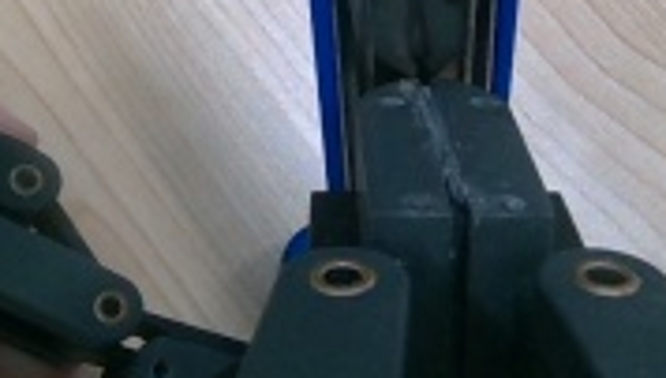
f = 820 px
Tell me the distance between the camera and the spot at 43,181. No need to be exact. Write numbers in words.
one hundred twenty-one millimetres
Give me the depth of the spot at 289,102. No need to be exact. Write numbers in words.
one hundred eighty-nine millimetres
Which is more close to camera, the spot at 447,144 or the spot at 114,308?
the spot at 447,144
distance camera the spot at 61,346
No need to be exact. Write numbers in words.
one hundred twenty-three millimetres
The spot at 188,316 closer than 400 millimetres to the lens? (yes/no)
yes
